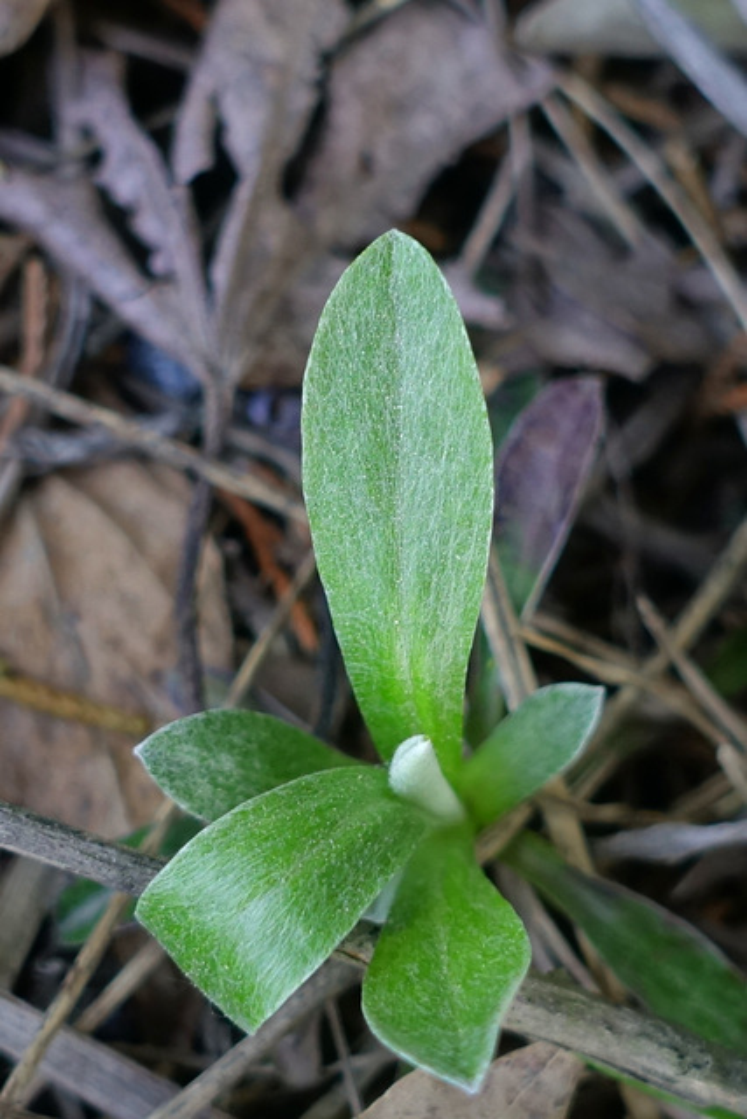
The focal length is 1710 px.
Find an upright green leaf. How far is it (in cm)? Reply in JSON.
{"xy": [397, 490], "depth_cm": 14.7}
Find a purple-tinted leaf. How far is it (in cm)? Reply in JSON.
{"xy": [544, 481], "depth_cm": 17.1}
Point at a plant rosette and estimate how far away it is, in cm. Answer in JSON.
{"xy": [410, 701], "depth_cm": 15.4}
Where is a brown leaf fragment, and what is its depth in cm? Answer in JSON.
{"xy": [140, 180], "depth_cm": 19.5}
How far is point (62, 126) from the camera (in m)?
0.198
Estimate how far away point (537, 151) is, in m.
0.201
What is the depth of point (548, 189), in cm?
20.2
